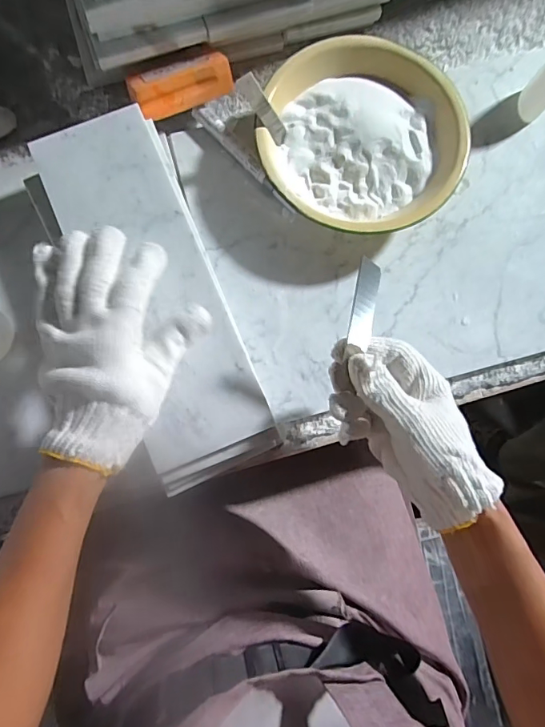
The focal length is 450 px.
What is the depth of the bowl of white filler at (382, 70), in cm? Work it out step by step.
Endpoints: (255, 134), (471, 134)
Real size ≈ 20.4 cm
Size in pixels = 471 - 255 = 216 px
Distance from the camera = focal length · real size / size in pixels = 450 · 20.4 / 216 = 42.5 cm
